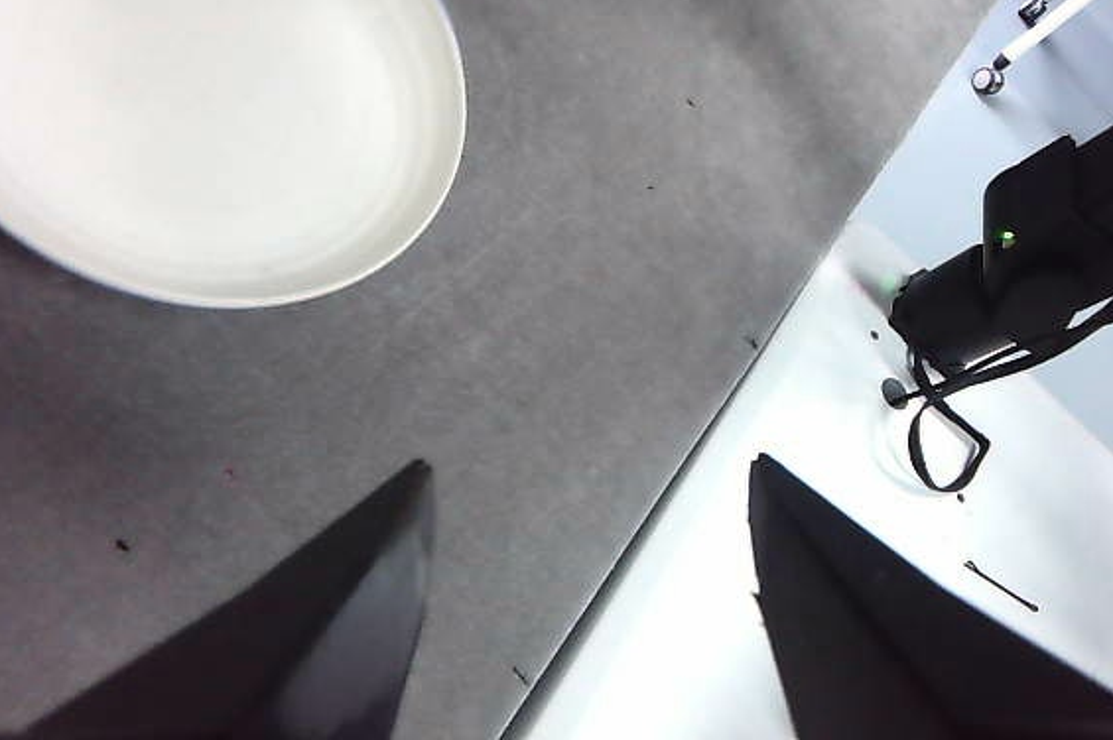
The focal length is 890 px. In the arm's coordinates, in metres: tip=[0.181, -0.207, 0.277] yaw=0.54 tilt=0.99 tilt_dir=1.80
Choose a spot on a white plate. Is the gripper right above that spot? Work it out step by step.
White plate: pixel (209, 95)
Where the gripper would land: (295, 704)
Error right in the picture ≈ -0.080 m
Error up in the picture ≈ 0.215 m
Picture right, in the arm's axes = (cos(yaw), sin(yaw)) = (cos(0.54), sin(0.54)) = (0.858, 0.514)
Picture up, in the arm's axes = (-sin(yaw), cos(yaw)) = (-0.514, 0.858)
Move = error right * picture right + error up * picture up = -0.080 * (0.858, 0.514) + 0.215 * (-0.514, 0.858) = (-0.179, 0.143) m
New position = tip + move = (0.181, -0.207) + (-0.179, 0.143) = (0.002, -0.064) m
Distance to move = sqrt((-0.179)^2 + 0.143^2) = 0.229 m
Lined up (within 0.02 m)? 0.229 >= 0.02, so no
